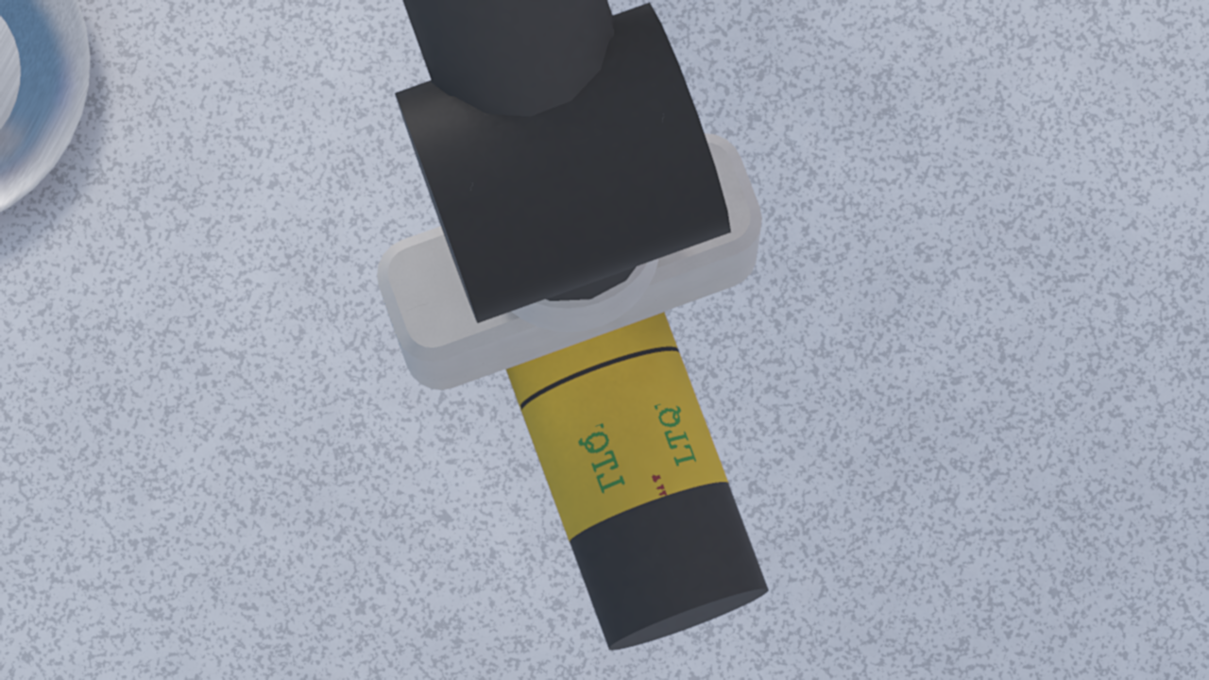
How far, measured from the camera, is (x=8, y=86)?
1.740 metres

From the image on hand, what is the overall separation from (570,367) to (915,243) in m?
0.417

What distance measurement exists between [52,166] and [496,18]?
0.656 m

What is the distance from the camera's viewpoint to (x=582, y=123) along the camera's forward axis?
1.107m

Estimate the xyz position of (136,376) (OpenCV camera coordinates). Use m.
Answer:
(-0.208, 0.016, 1.722)

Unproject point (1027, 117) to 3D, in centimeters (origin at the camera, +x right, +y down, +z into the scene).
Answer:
(19.0, -10.0, 173.6)

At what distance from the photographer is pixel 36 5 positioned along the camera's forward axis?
5.700 ft

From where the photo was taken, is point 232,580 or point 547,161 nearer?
point 547,161

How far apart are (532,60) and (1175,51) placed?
27.42 inches

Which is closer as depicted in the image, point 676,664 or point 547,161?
point 547,161

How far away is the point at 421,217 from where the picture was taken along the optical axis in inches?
68.20

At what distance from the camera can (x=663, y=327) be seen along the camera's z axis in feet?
4.463

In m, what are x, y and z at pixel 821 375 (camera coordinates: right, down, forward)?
(0.096, 0.016, 1.719)

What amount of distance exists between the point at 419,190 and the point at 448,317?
0.487 m

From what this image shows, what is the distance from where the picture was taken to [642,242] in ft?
3.682

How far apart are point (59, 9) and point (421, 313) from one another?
0.533 m

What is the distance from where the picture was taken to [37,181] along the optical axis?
5.634 feet

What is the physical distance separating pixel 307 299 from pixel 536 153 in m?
0.632

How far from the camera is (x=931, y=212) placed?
1.730 meters

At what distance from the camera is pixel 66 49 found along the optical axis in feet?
5.677
